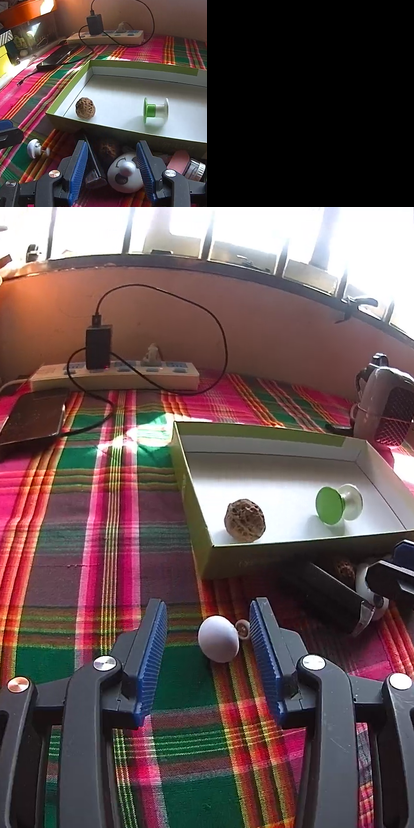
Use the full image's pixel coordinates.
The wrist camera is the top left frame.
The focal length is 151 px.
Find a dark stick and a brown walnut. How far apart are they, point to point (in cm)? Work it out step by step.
Dark stick: pixel (93, 169), depth ≈ 13.4 cm
Brown walnut: pixel (85, 107), depth ≈ 19.7 cm
Offset in the image plane ≈ 6.1 cm
Depth offset = 19.7 − 13.4 = 6.3 cm
Distance = √(offset in the image plane² + depth offset²) = √(6.1² + 6.3²) = 8.8 cm
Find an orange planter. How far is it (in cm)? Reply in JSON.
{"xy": [26, 8], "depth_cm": 37.5}
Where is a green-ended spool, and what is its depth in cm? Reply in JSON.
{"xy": [154, 111], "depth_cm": 18.3}
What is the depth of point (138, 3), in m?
0.418
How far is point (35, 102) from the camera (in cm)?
26.9
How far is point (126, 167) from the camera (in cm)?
13.3
